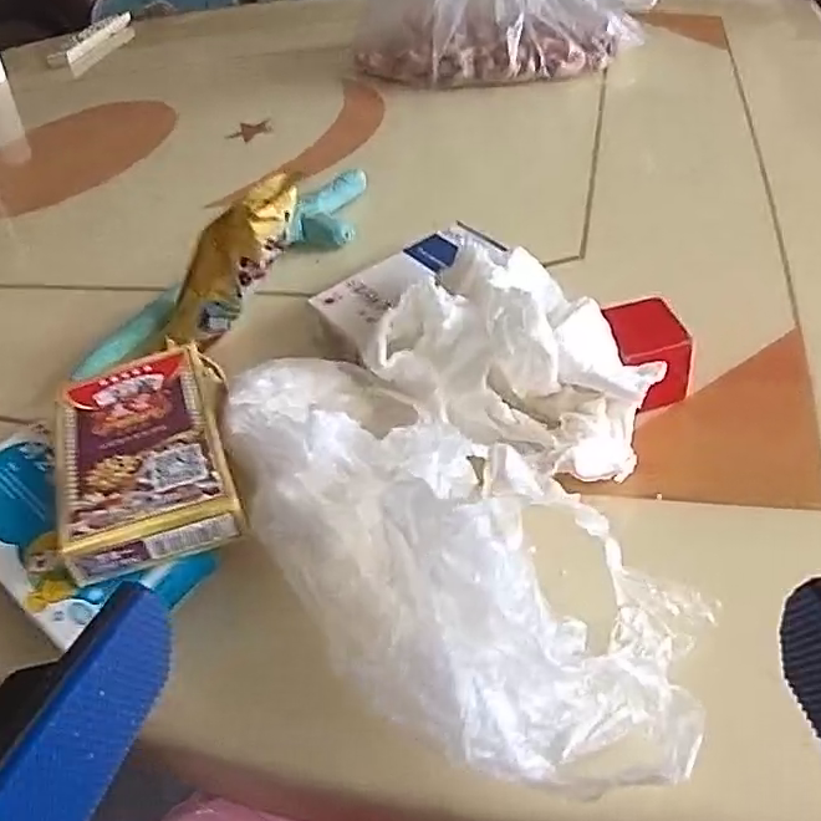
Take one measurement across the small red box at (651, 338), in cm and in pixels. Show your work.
Actual size ~ 4.2 cm
Edges: (636, 300), (677, 403)
Size in the image = sqrt((677 - 636)**2 + (403 - 300)**2) = 111 px
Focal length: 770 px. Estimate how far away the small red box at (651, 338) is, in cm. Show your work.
Distance = focal length * actual size / size in the image = 770 * 4.2 / 111 = 29.1 cm
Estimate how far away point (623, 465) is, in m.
0.264
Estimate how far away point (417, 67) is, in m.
0.535
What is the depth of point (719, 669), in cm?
20.9
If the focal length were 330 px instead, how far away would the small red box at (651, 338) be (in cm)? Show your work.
Distance = focal length * actual size / size in the image = 330 * 4.2 / 111 = 12.5 cm
